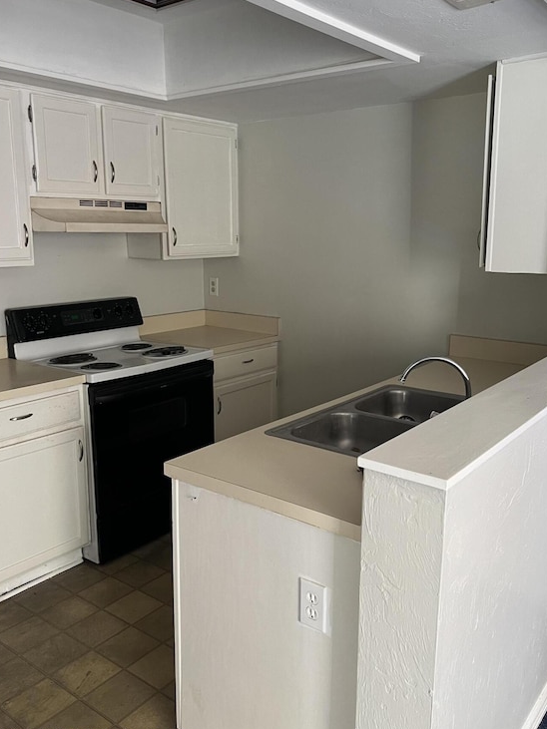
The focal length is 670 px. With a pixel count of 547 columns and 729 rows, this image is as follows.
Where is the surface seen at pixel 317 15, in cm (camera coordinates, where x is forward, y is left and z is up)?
(188, -13, 99)

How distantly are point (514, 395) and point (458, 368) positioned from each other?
43cm

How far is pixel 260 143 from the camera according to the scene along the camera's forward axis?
383cm

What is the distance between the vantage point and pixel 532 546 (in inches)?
69.1

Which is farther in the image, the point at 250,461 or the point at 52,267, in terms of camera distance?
the point at 52,267

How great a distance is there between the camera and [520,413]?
61.9 inches

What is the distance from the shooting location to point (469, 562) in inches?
52.7

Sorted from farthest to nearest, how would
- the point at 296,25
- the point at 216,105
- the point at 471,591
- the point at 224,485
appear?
1. the point at 216,105
2. the point at 296,25
3. the point at 224,485
4. the point at 471,591

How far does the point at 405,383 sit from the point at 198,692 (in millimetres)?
1433

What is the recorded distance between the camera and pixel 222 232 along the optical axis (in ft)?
12.8

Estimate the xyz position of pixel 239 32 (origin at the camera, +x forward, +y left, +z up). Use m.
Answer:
(2.77, 0.14, 1.38)

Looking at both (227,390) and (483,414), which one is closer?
(483,414)

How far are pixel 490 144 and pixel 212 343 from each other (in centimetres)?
180

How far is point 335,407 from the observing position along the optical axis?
7.76 feet

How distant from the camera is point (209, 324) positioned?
4.32 meters

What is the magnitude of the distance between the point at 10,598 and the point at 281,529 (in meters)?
1.76

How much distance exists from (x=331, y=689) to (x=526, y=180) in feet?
6.10

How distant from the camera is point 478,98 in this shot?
2992mm

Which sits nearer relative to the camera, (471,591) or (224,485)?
(471,591)

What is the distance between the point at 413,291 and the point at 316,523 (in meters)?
2.10

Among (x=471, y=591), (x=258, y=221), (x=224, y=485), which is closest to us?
(x=471, y=591)

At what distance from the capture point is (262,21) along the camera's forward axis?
8.72 ft

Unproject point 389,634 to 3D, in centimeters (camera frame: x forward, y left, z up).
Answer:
(131, -23, -52)
